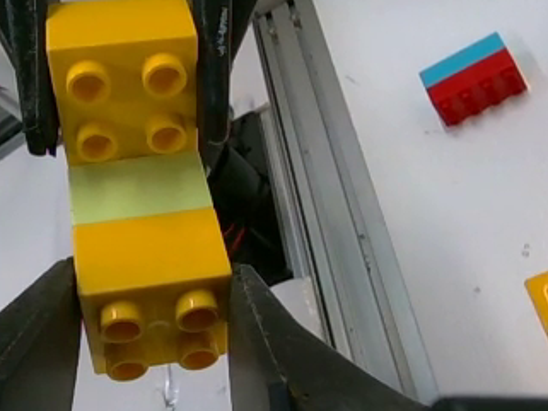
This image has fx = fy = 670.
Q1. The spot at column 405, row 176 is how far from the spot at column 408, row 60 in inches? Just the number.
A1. 4.8

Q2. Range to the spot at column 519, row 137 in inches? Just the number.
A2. 20.1

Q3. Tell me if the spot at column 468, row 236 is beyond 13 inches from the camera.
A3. yes

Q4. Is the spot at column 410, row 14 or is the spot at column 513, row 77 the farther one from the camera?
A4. spot at column 410, row 14

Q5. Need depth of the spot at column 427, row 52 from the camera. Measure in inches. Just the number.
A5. 23.7

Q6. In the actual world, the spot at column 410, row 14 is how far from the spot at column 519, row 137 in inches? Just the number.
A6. 7.4

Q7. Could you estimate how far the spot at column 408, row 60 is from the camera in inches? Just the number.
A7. 24.0

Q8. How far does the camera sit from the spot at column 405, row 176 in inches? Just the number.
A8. 21.6

